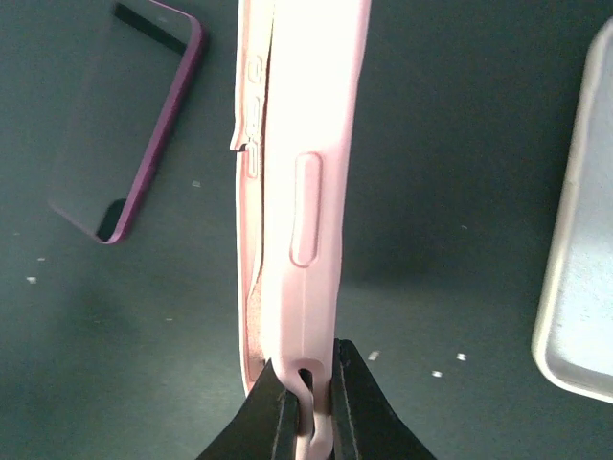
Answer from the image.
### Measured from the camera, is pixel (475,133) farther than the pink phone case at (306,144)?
yes

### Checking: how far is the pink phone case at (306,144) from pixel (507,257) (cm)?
14.4 cm

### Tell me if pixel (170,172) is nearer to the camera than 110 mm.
no

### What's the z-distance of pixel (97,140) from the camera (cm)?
23.6 cm

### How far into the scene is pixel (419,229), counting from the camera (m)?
0.177 m

